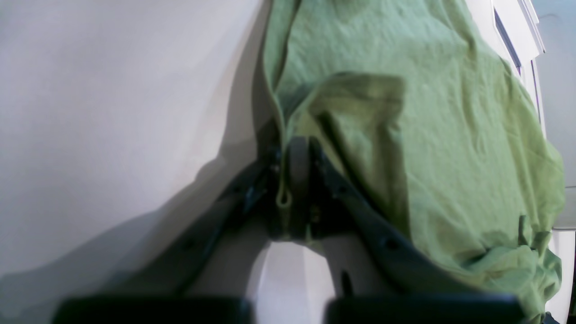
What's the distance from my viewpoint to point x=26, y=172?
about 72 mm
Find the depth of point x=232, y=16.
about 118 mm
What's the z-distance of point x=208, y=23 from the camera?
about 110 mm
